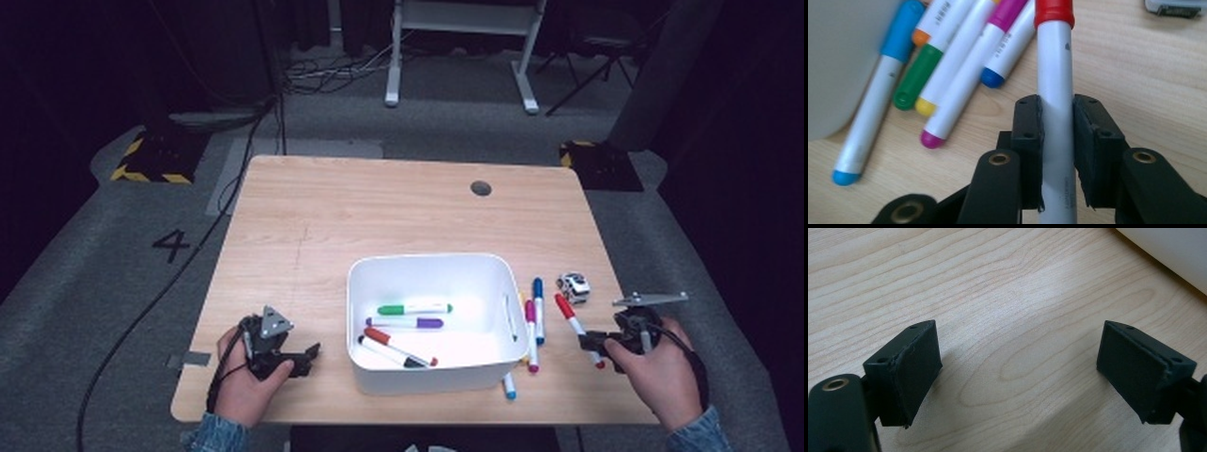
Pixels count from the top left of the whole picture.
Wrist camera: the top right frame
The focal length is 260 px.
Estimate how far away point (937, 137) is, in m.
0.163
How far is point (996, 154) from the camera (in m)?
0.075
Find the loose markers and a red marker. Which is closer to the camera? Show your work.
Loose markers: at (972, 44), depth ≈ 17.4 cm
Red marker: at (1055, 67), depth ≈ 10.6 cm
Compare the depths: 10.6 < 17.4
Closer: red marker
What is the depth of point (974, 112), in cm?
17.5
